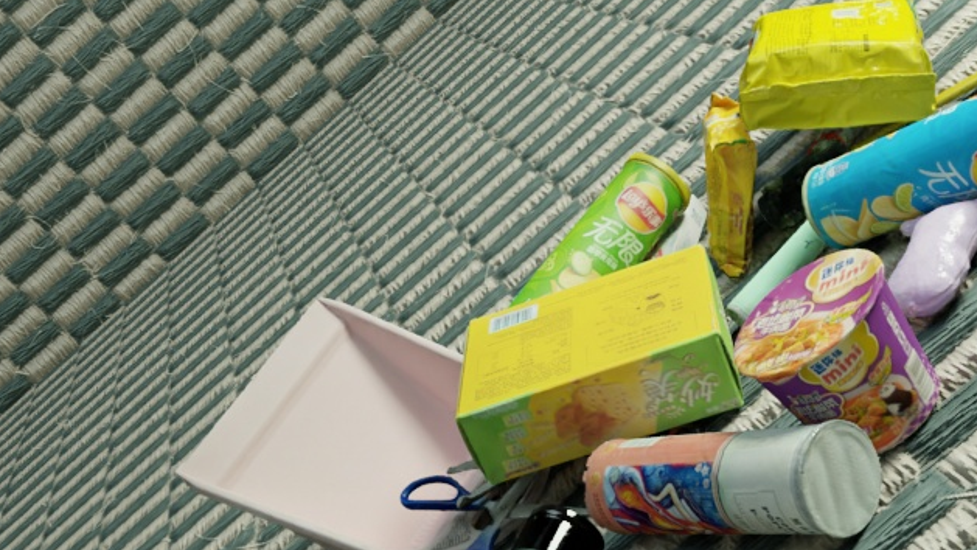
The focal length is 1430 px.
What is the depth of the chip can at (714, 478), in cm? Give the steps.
Opposite edges: (582, 478), (882, 478)
True size across the view ~ 19.7 cm
Size in the image = 882 - 582 = 300 px
Depth = focal length * true size / size in the image = 1430 * 19.7 / 300 = 93.9 cm
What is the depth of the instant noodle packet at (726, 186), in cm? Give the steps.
Opposite edges: (726, 96), (733, 279)
True size across the view ~ 15.6 cm
Size in the image = sqrt((733 - 726)**2 + (279 - 96)**2) = 183 px
Depth = focal length * true size / size in the image = 1430 * 15.6 / 183 = 121.9 cm
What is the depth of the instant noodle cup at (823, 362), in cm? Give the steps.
Opposite edges: (796, 270), (884, 452)
True size across the view ~ 12.9 cm
Size in the image = sqrt((884 - 796)**2 + (452 - 270)**2) = 202 px
Depth = focal length * true size / size in the image = 1430 * 12.9 / 202 = 91.3 cm
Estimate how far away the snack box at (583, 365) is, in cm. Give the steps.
Opposite edges: (456, 408), (727, 323)
True size across the view ~ 22.2 cm
Size in the image = sqrt((727 - 456)**2 + (408 - 323)**2) = 284 px
Depth = focal length * true size / size in the image = 1430 * 22.2 / 284 = 111.8 cm
